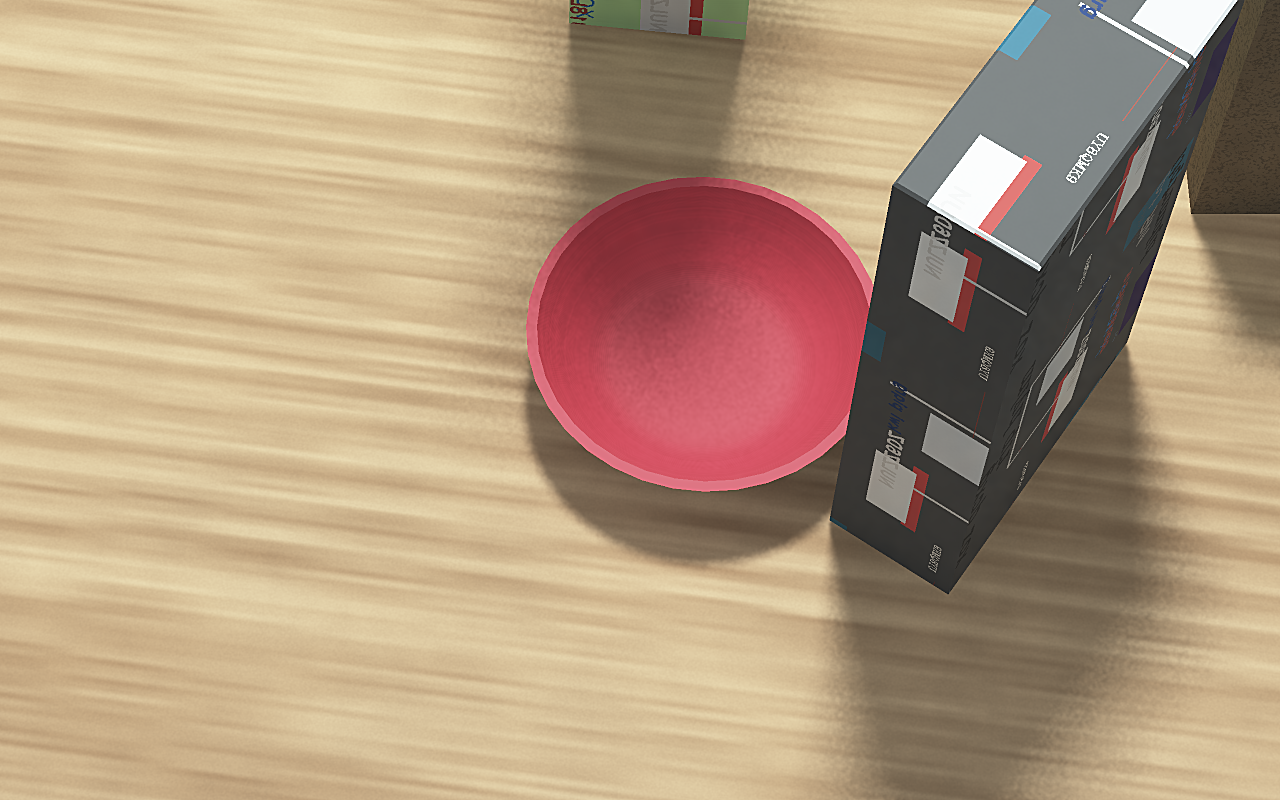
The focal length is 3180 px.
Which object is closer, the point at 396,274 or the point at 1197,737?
the point at 1197,737

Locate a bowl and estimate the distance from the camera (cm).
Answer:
(700, 333), 89.2 cm

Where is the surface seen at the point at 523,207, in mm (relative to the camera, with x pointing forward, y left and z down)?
(914, 33, -55)

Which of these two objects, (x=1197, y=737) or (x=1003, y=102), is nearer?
(x=1003, y=102)

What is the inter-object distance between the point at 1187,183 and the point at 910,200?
9.18 inches

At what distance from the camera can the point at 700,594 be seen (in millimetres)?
860

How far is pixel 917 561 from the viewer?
85.7cm

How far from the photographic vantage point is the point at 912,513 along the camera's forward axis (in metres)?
0.84

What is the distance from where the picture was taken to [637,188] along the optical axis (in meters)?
0.89

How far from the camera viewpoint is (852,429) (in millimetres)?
819

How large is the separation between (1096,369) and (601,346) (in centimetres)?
13.7

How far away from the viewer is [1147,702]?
0.85 meters

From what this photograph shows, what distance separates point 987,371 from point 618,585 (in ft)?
0.49

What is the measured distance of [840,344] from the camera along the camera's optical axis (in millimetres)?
882

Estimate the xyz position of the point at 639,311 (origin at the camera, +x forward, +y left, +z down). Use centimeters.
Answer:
(89.5, 0.0, -2.5)

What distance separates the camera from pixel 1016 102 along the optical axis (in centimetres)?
72.3

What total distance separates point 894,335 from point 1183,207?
185 mm

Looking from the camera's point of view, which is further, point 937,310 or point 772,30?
point 772,30
